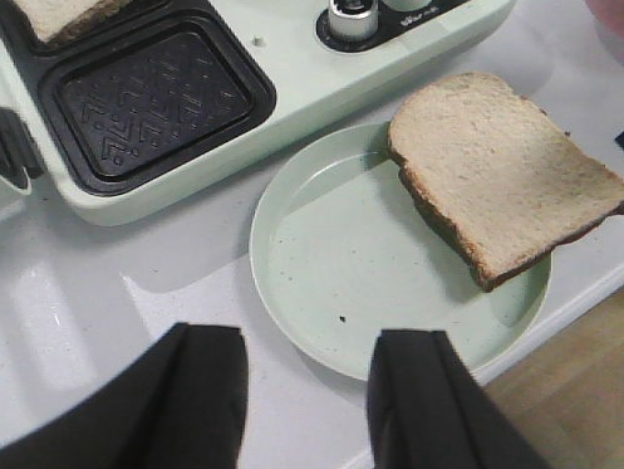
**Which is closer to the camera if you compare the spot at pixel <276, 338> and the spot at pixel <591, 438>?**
The spot at pixel <276, 338>

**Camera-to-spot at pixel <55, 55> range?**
~0.427 m

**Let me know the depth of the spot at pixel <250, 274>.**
~0.400 m

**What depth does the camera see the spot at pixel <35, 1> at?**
~0.437 m

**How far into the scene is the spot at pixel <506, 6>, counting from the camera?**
~0.429 m

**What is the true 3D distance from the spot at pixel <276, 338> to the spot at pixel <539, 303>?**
~0.156 m

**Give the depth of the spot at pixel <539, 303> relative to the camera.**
~0.357 m

